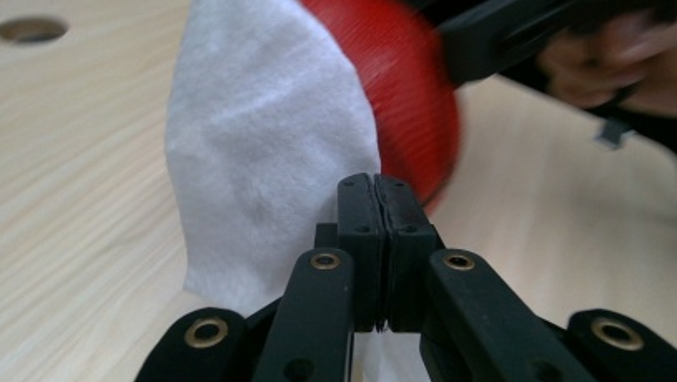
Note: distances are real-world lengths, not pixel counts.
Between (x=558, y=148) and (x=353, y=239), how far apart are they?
0.297 metres

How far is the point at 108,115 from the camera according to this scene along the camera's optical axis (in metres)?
0.247

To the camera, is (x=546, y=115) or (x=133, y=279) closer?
(x=133, y=279)

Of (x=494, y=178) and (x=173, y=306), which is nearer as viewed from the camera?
(x=173, y=306)

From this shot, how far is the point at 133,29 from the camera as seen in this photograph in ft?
1.059

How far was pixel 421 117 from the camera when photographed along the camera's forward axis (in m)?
0.131

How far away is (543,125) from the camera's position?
12.76 inches

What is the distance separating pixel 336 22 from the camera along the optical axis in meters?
0.132

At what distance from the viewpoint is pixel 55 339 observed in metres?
0.154

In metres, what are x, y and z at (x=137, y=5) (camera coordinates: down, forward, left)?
(-0.182, 0.352, 0.198)

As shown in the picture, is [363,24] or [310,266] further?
[363,24]

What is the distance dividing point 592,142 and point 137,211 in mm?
365

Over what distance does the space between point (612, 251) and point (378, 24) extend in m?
0.223

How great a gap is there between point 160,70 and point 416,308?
29.1 centimetres

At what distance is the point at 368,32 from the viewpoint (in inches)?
5.12

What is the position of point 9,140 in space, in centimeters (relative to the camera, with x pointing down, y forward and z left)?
(-3.1, 22.0, 20.1)

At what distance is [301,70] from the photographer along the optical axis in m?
0.096
